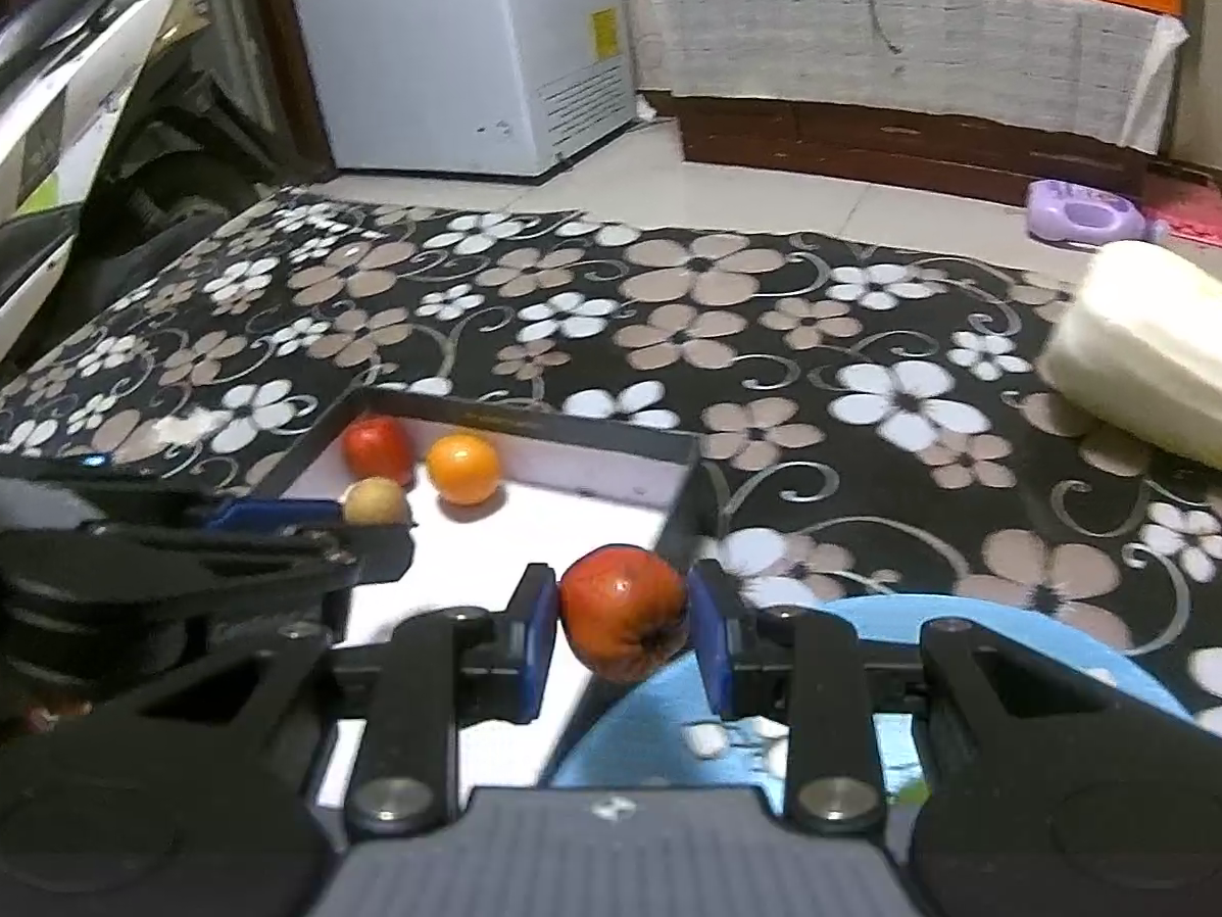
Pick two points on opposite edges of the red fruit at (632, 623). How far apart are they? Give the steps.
Actual size ~ 2.5 cm
Endpoints: (592, 552), (658, 668)
Size in pixels = sqrt((658 - 592)**2 + (668 - 552)**2) = 133 px
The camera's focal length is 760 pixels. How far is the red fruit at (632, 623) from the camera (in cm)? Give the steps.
Depth = focal length * actual size / size in pixels = 760 * 2.5 / 133 = 14.3 cm
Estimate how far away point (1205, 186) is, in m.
1.445
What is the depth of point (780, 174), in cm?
178.0
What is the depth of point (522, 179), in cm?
196.3
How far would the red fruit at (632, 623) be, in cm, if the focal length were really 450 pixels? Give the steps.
Depth = focal length * actual size / size in pixels = 450 * 2.5 / 133 = 8.5 cm
